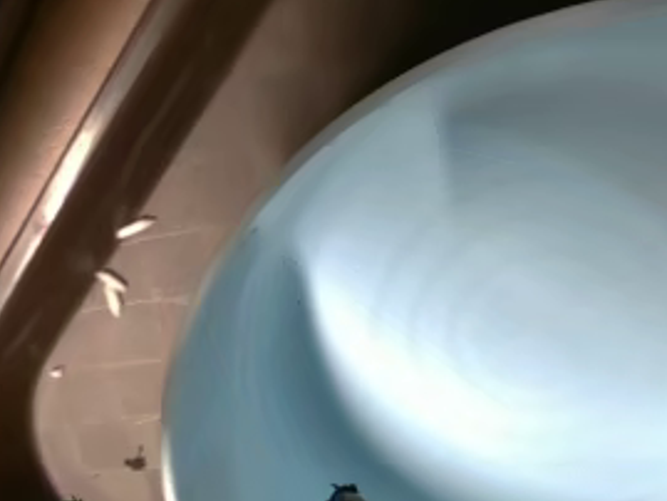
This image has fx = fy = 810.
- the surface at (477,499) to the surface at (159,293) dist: 0.075 metres.
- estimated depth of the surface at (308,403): 0.148 metres.
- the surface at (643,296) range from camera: 0.151 metres.
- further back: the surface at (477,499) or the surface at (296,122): The surface at (477,499).
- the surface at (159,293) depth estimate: 0.151 metres.
